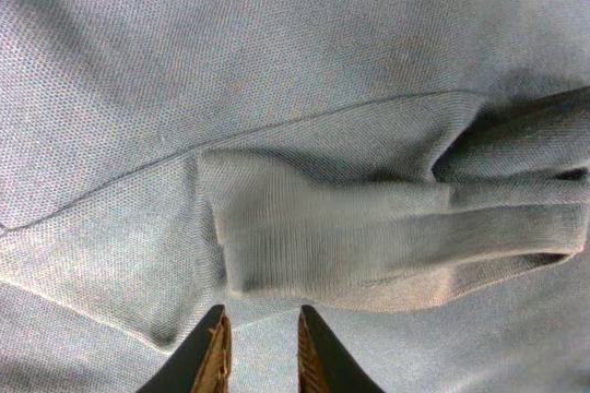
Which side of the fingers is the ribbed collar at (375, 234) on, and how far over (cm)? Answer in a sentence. The left/right displacement of the ribbed collar at (375, 234) relative to the tool tip is 4.2 cm to the right.
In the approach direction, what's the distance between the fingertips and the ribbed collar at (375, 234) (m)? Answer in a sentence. Depth-wise, along the approach, the ribbed collar at (375, 234) lies in front of the fingers by 0.044 m.
